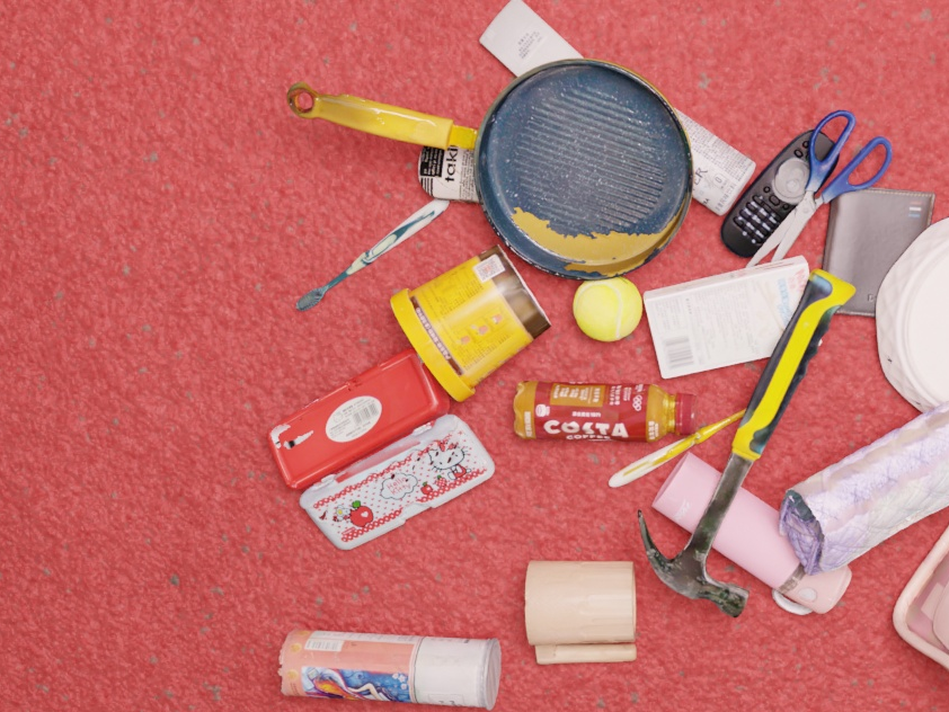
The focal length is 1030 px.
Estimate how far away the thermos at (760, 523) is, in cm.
101.1
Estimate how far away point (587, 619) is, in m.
0.991
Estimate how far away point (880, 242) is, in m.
0.969
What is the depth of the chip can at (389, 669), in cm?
105.7
